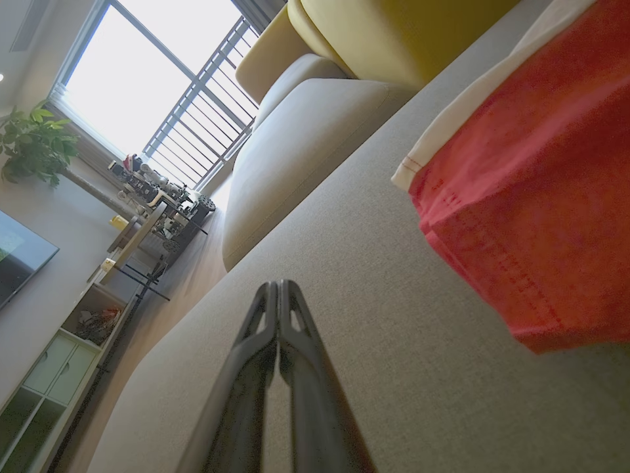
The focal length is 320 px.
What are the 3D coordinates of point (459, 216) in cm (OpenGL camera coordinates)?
(6.7, 0.9, -16.0)

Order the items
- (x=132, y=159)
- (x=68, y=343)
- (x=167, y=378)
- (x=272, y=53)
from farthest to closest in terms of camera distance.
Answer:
(x=132, y=159) → (x=272, y=53) → (x=68, y=343) → (x=167, y=378)

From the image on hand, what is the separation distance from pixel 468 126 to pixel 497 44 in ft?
0.88

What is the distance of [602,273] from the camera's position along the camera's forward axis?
0.13m

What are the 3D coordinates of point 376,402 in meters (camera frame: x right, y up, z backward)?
(0.037, -0.100, -0.193)

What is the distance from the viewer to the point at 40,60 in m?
3.29

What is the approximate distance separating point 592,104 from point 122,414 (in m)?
0.64

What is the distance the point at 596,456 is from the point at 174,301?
2.36m

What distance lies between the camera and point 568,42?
0.16 metres

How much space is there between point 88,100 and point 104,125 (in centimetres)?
31.1

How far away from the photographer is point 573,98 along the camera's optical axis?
6.07 inches

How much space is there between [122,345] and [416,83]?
9.176 ft

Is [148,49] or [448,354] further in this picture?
[148,49]

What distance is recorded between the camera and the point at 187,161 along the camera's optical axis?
415.7 cm

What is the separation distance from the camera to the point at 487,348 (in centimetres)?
17.4

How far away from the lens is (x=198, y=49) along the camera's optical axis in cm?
359.7

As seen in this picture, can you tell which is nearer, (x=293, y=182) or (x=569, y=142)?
(x=569, y=142)

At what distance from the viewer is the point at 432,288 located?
21.6cm

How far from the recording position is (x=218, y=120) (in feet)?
13.00

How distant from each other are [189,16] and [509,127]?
166.28 inches

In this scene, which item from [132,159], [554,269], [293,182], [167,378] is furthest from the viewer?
[132,159]

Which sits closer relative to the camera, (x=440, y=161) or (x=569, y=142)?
(x=569, y=142)

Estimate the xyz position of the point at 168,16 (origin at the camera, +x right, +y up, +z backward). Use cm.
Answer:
(-155.2, 234.4, -341.4)
